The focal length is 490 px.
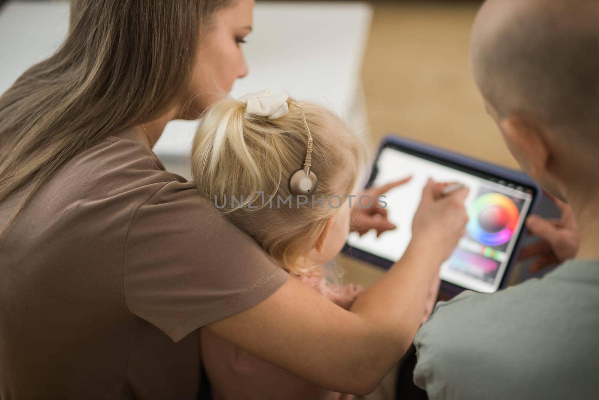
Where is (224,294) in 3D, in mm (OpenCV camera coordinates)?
(-89, 113, 589)

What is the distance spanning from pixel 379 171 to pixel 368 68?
4.29 ft

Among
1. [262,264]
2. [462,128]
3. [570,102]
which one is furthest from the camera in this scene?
[462,128]

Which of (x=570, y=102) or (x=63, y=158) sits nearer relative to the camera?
(x=570, y=102)

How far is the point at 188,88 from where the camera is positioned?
2.53ft

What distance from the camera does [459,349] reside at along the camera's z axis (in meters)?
0.50

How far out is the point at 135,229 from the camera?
1.91ft

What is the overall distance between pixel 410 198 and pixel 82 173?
0.68 meters

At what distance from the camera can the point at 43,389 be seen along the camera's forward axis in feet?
2.29

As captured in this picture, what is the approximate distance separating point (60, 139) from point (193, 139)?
0.58 ft

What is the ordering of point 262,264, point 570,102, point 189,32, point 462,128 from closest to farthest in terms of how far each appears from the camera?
point 570,102, point 262,264, point 189,32, point 462,128

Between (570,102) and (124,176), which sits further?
(124,176)

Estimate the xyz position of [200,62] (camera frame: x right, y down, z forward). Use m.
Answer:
(-0.16, -0.21, 0.77)

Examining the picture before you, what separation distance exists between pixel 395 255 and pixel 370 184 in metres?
0.17

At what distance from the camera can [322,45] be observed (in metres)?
1.66

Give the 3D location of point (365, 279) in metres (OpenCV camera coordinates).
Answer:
(0.19, 0.23, 1.45)

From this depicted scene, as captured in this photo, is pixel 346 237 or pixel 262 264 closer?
pixel 262 264

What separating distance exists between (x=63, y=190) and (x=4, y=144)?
0.20 metres

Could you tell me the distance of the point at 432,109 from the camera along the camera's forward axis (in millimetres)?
2080

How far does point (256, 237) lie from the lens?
676mm

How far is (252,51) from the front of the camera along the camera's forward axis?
169 centimetres

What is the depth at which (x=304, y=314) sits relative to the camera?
2.03 feet

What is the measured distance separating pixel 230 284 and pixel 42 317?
255 mm
